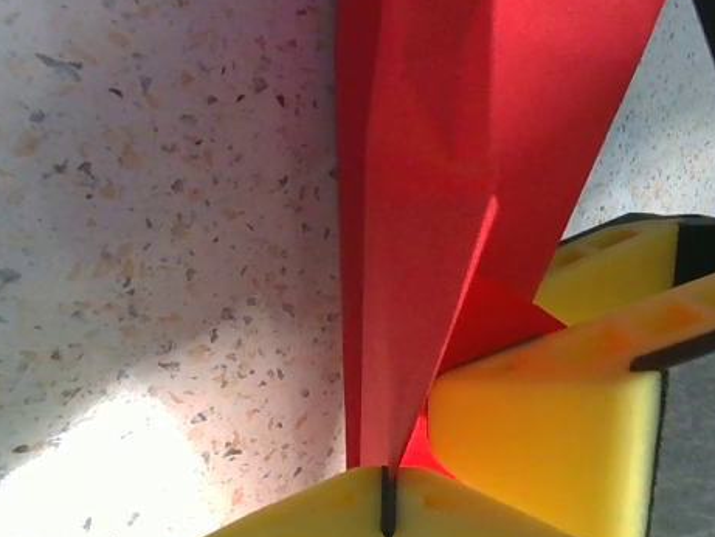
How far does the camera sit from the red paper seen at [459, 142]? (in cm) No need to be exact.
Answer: Close to 11 centimetres.
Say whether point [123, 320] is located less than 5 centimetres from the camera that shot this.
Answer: nope
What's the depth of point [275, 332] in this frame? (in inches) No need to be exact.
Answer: About 5 inches from the camera.
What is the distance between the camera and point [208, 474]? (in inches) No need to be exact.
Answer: Close to 5 inches.
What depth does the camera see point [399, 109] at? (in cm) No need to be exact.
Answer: About 11 centimetres from the camera.
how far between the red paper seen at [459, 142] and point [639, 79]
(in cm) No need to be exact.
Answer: Approximately 16 centimetres.
